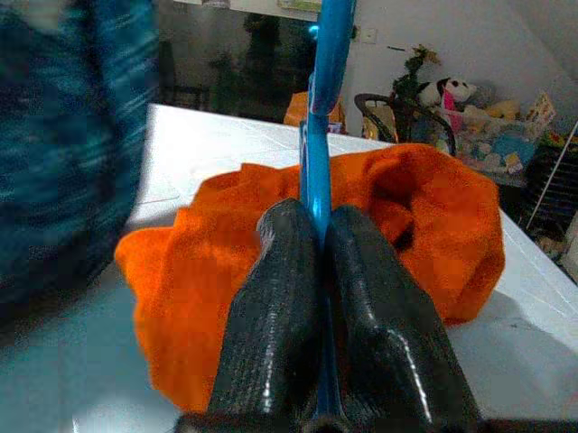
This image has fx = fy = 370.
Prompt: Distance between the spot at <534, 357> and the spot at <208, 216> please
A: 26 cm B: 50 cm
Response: A

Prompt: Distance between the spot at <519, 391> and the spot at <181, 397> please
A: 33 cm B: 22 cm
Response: B

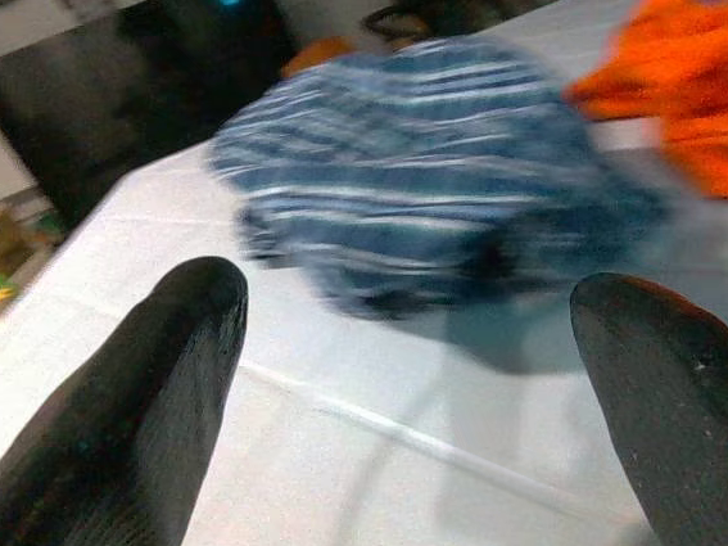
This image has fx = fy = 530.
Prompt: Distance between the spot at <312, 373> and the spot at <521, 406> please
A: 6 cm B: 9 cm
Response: B

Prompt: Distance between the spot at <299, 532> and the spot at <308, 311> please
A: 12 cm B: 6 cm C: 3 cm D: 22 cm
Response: A

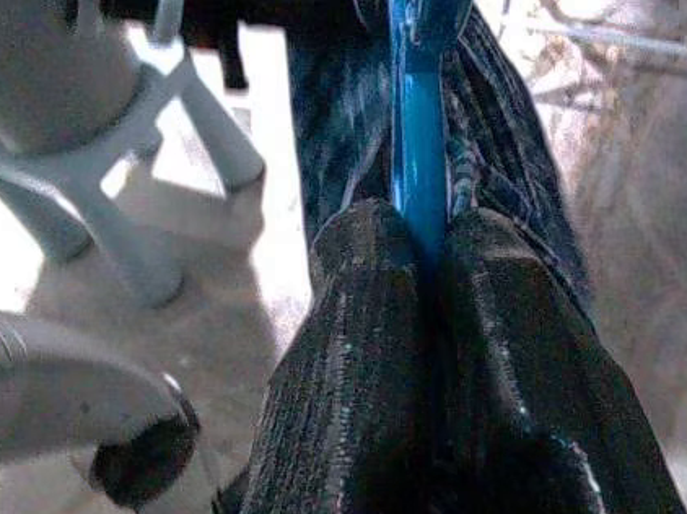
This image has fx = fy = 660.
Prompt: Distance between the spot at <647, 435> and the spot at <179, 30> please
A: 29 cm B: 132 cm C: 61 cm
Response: A

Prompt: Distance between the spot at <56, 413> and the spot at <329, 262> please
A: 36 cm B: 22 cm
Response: A

